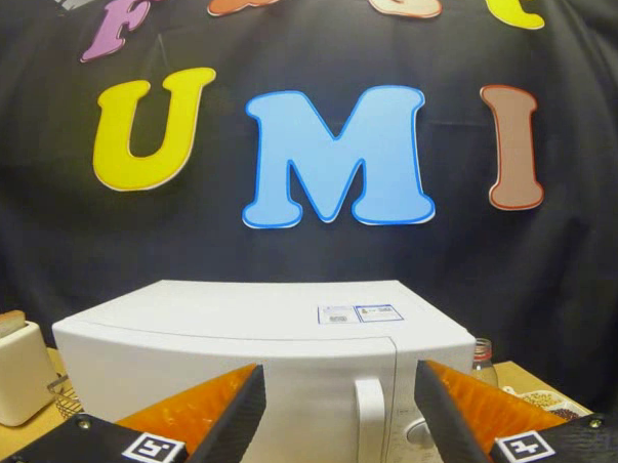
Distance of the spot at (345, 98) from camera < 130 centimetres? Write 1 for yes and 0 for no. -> 1
